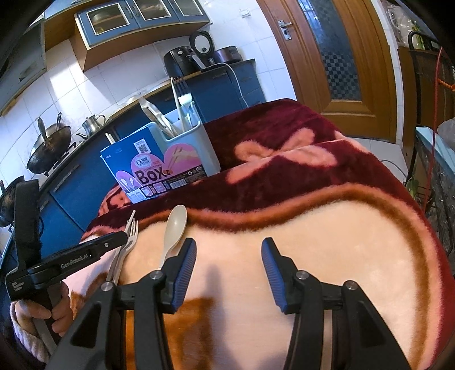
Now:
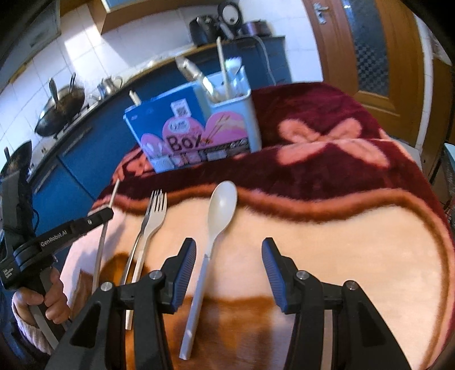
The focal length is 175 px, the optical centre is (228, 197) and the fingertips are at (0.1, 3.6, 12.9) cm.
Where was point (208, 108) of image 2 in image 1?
[164, 143]
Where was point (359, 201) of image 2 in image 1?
[298, 203]
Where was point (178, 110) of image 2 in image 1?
[140, 148]
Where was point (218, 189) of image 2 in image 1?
[173, 213]
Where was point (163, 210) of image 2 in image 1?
[135, 235]
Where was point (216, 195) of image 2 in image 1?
[171, 218]
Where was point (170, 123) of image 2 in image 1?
[136, 159]
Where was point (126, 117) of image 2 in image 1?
[102, 157]
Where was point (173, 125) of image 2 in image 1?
[138, 161]
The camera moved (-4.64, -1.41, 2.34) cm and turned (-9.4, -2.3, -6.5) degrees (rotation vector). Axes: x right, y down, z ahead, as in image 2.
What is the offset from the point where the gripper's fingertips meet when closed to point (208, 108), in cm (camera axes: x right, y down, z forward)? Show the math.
In image 1: (164, 143)
Lens distortion: too large to triangulate
Depth by eye ≈ 18.8 cm
Right of the camera ≈ -2.3 cm
Down from the camera ≈ -10.6 cm
Offset = (right, down, depth) − fingertips = (-2.3, -10.6, 18.8) − (0.1, 3.6, 12.9) = (-2.4, -14.2, 5.9) cm
Would the fingertips close on that exact spot? no
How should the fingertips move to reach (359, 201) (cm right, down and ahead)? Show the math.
In image 1: (298, 203)
Lens distortion: too large to triangulate
Depth by eye ≈ 12.5 cm
Right of the camera ≈ 11.8 cm
Down from the camera ≈ 0.4 cm
Offset = (right, down, depth) − fingertips = (11.8, 0.4, 12.5) − (0.1, 3.6, 12.9) = (11.7, -3.2, -0.4) cm
Would the fingertips close on that exact spot? no
